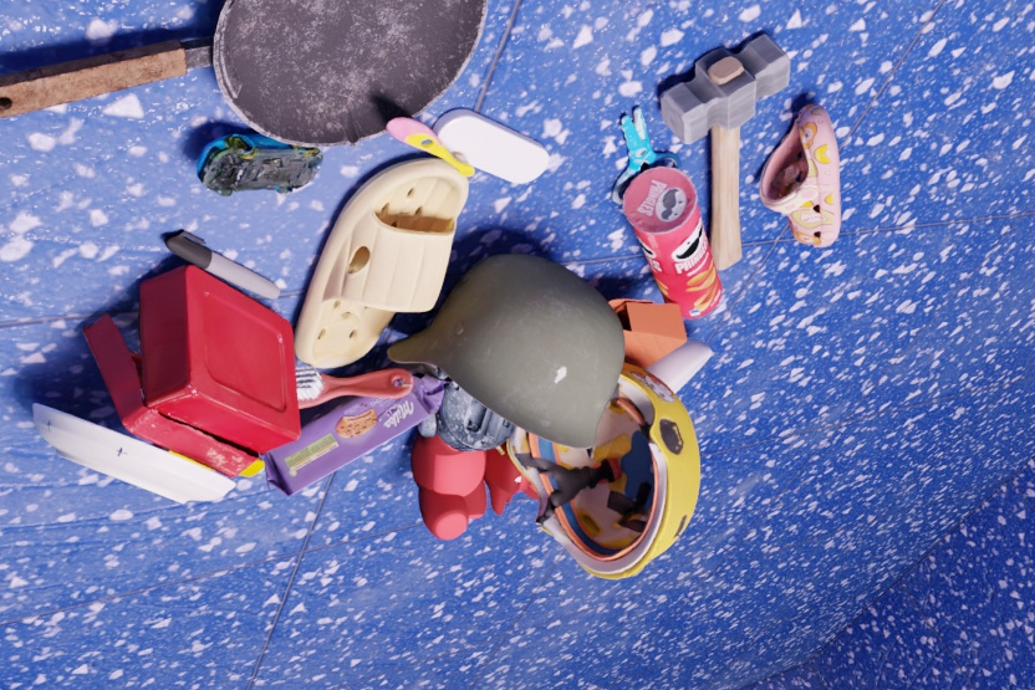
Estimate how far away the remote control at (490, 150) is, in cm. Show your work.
Opposite edges: (435, 120), (543, 172)
Real size parallel to the image plane ~ 10.5 cm
Size in the image = sqrt((543 - 435)**2 + (172 - 120)**2) = 120 px
Focal length ~ 1140 px
Distance from the camera = focal length * real size / size in the image = 1140 * 10.5 / 120 = 99.8 cm
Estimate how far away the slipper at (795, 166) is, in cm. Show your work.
Opposite edges: (808, 103), (812, 246)
Real size parallel to the image plane ~ 15.2 cm
Size in the image = sqrt((812 - 808)**2 + (246 - 103)**2) = 143 px
Distance from the camera = focal length * real size / size in the image = 1140 * 15.2 / 143 = 121.2 cm
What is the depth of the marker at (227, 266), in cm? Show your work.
Opposite edges: (165, 235), (279, 296)
Real size parallel to the image plane ~ 10.9 cm
Size in the image = sqrt((279 - 165)**2 + (296 - 235)**2) = 129 px
Distance from the camera = focal length * real size / size in the image = 1140 * 10.9 / 129 = 96.3 cm
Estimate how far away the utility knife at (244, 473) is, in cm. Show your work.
Opposite edges: (167, 451), (262, 459)
Real size parallel to the image plane ~ 9.9 cm
Size in the image = sqrt((262 - 167)**2 + (459 - 451)**2) = 95 px
Distance from the camera = focal length * real size / size in the image = 1140 * 9.9 / 95 = 118.8 cm
